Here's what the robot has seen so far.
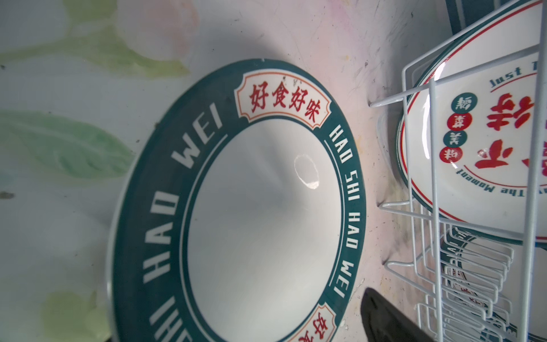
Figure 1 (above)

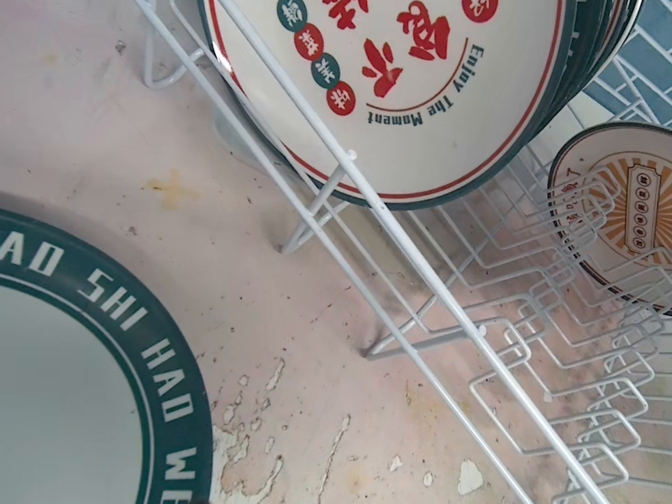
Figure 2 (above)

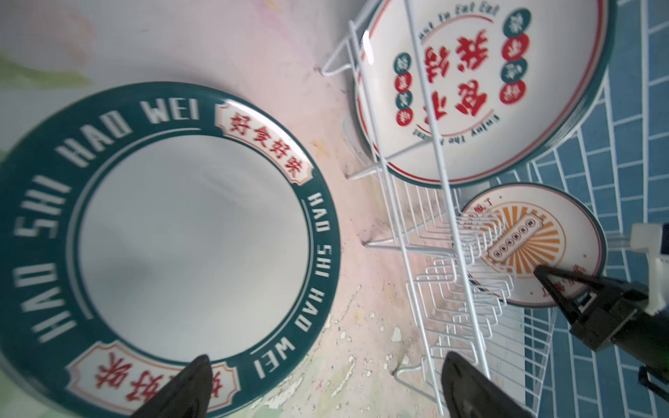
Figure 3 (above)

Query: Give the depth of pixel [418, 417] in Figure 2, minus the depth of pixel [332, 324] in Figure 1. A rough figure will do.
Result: 0.13 m
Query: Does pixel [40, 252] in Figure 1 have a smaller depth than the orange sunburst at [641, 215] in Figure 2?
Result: yes
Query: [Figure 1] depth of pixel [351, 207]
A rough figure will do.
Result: ~0.17 m
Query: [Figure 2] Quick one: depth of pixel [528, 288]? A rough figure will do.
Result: ~0.37 m
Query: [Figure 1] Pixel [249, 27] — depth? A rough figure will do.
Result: ~0.14 m
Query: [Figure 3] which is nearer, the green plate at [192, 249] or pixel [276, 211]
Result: the green plate at [192, 249]
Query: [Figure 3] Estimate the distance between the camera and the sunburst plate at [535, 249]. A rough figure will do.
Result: ~0.34 m
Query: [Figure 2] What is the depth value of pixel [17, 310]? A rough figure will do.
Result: ~0.23 m
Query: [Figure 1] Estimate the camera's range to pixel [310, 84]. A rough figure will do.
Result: ~0.13 m
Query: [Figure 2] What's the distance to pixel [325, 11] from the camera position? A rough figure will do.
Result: ~0.26 m
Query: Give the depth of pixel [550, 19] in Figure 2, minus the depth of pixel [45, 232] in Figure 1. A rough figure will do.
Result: 0.12 m
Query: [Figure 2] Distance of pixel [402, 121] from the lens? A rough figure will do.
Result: ~0.27 m
